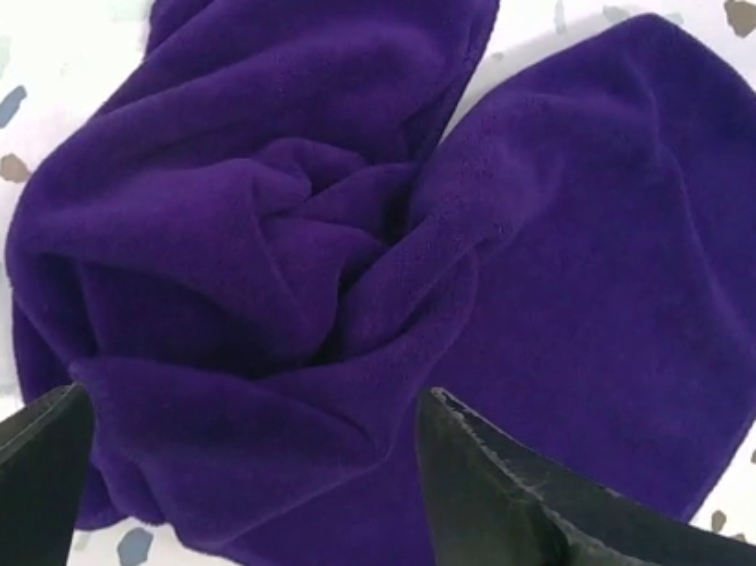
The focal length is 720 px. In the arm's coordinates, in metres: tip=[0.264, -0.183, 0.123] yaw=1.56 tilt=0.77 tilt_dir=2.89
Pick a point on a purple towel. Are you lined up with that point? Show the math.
Purple towel: at (251, 257)
Where the gripper would land, going straight down: (207, 343)
Error right in the picture ≈ 0.011 m
Error up in the picture ≈ 0.025 m
Picture right, in the arm's axes = (cos(yaw), sin(yaw)) = (cos(1.56), sin(1.56)) = (0.011, 1.000)
Picture up, in the arm's axes = (-sin(yaw), cos(yaw)) = (-1.000, 0.011)
Move = error right * picture right + error up * picture up = 0.011 * (0.011, 1.000) + 0.025 * (-1.000, 0.011) = (-0.025, 0.011) m
Goal = tip + move = (0.264, -0.183) + (-0.025, 0.011) = (0.239, -0.172) m
Distance to move = sqrt((-0.025)^2 + 0.011^2) = 0.027 m
Lined up (within 0.02 m)? 0.027 >= 0.02, so no
